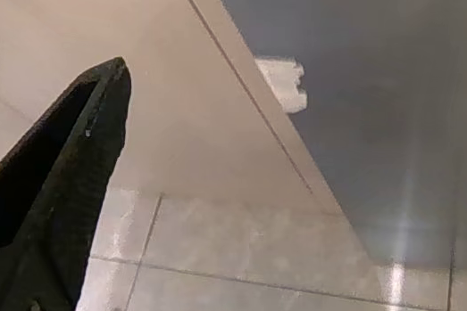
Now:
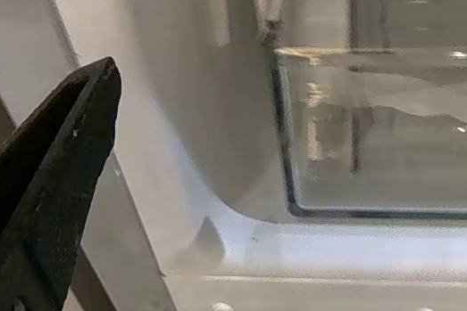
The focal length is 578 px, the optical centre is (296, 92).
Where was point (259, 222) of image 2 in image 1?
out of view
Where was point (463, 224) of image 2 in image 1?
out of view
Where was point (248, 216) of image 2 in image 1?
out of view
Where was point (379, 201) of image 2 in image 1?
out of view
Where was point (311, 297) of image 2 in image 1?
out of view
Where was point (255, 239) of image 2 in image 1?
out of view
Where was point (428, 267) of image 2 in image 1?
out of view
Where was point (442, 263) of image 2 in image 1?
out of view
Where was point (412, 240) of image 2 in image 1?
out of view
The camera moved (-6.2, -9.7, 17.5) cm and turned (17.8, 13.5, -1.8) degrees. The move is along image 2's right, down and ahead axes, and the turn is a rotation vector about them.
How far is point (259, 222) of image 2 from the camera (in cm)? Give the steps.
Match in image 1: out of view, so can't triangulate
Depth by eye ≈ 20.9 cm
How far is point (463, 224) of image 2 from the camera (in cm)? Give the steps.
Match in image 1: out of view, so can't triangulate
Depth by eye ≈ 20.6 cm
